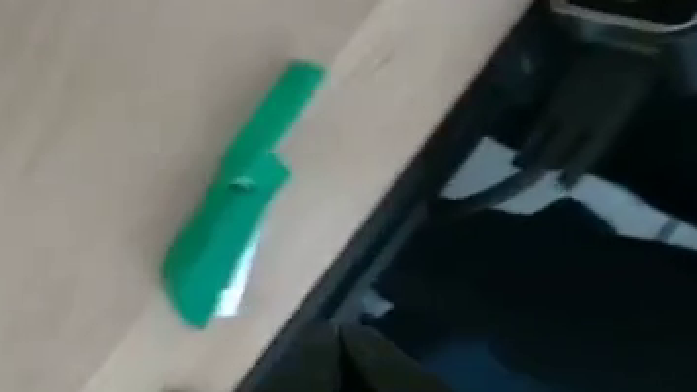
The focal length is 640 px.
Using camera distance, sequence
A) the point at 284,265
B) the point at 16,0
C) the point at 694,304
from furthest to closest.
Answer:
1. the point at 694,304
2. the point at 284,265
3. the point at 16,0

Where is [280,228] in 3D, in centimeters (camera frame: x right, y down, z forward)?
(-2.0, 1.0, 18.5)

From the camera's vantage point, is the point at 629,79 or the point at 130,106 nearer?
the point at 130,106

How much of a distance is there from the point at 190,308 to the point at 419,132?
9.0cm

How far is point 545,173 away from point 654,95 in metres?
0.036

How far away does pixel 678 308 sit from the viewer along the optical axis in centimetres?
43.4

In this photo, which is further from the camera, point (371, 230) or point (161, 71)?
point (371, 230)

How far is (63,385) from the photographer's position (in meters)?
0.160

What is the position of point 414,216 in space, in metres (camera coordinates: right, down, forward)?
(0.021, 0.007, 0.213)

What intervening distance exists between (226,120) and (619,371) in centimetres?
37.2

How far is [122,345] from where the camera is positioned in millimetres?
166

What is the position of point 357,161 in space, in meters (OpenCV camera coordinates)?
(0.002, -0.010, 0.193)

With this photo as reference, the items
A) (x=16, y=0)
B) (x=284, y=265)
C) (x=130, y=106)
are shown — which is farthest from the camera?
(x=284, y=265)

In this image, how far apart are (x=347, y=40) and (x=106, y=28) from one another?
66mm

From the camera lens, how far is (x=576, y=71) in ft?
0.669

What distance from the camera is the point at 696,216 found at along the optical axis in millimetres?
499

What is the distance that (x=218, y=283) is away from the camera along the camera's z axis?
0.162 meters

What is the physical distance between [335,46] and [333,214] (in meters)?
0.050

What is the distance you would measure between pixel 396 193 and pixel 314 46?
5.7 centimetres

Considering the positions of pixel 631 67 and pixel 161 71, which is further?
pixel 631 67

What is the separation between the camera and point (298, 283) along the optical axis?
0.641ft

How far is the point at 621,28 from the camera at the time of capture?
18.9 cm

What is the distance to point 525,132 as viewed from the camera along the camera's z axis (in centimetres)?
21.5
